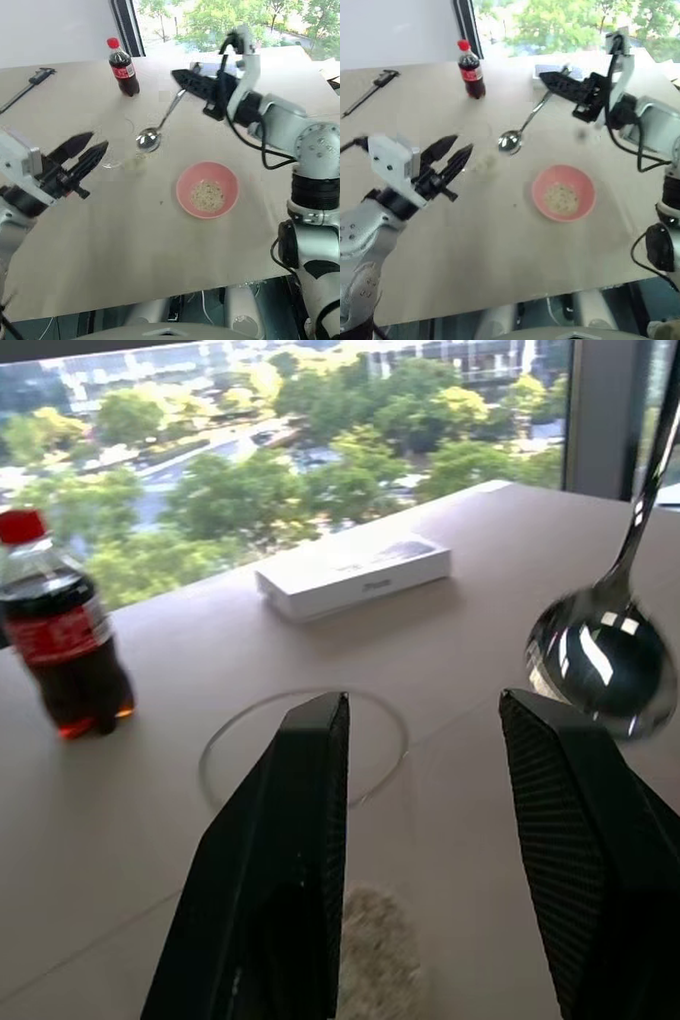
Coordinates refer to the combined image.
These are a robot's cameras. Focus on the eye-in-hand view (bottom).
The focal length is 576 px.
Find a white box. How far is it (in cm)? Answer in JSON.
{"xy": [353, 572], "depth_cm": 54.6}
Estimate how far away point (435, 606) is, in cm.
52.3
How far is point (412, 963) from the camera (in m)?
0.222
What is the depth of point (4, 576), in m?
0.339
